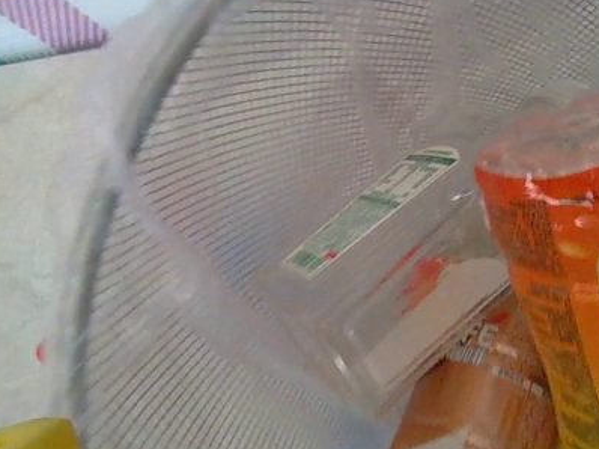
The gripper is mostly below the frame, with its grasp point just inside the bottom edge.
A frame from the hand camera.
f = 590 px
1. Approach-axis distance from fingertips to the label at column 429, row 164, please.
Approximately 5.6 inches
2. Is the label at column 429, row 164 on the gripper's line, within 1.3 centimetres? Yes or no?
No
